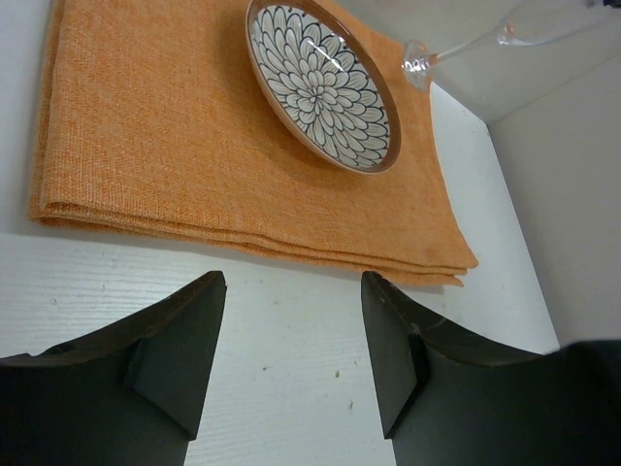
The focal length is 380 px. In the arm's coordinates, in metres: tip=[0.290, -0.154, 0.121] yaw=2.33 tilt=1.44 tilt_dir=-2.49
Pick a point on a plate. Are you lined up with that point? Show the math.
Plate: at (322, 84)
Where the gripper would land, going straight down: (178, 339)
Gap right in the picture ≈ 0.101 m
Gap up in the picture ≈ 0.285 m
Picture right, in the arm's axes = (cos(yaw), sin(yaw)) = (cos(2.33), sin(2.33)) = (-0.688, 0.725)
Picture up, in the arm's axes = (-sin(yaw), cos(yaw)) = (-0.725, -0.688)
Move = gap right × picture right + gap up × picture up = 0.101 × (-0.688, 0.725) + 0.285 × (-0.725, -0.688) = (-0.276, -0.123) m
Goal = tip + move = (0.290, -0.154) + (-0.276, -0.123) = (0.014, -0.277) m
Distance to move = √((-0.276)² + (-0.123)²) = 0.302 m
Lined up (within 0.02 m)? 0.302 ≥ 0.02, so no
